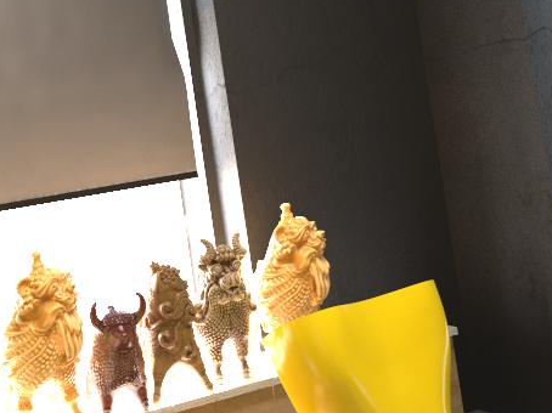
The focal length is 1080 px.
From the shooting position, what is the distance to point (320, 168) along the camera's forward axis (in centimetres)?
497

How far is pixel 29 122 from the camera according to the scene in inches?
175

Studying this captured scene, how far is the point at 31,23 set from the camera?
4457mm

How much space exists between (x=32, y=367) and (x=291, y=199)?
1539 mm

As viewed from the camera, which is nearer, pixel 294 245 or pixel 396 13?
pixel 294 245

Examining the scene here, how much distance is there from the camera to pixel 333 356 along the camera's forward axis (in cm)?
365

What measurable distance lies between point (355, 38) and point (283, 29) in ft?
1.29

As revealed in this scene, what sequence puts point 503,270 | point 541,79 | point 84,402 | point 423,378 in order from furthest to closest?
1. point 503,270
2. point 541,79
3. point 84,402
4. point 423,378

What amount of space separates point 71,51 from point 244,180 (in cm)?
95

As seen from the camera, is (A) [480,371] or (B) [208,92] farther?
(A) [480,371]

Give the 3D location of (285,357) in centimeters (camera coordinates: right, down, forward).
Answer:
(2, 51, 377)

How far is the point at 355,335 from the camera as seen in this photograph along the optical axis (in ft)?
12.3

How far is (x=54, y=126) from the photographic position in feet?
14.8

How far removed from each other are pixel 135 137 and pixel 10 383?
1278 millimetres

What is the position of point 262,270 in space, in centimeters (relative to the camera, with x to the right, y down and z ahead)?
(-6, 25, 438)

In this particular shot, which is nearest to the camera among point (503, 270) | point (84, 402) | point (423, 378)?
point (423, 378)

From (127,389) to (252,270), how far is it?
937 mm

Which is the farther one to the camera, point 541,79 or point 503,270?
point 503,270

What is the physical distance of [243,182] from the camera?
4759 millimetres

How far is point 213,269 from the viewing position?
13.8ft

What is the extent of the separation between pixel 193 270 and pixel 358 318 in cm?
152

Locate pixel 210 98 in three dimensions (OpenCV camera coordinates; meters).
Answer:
(-0.29, -0.48, 4.83)

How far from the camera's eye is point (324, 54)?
16.3ft
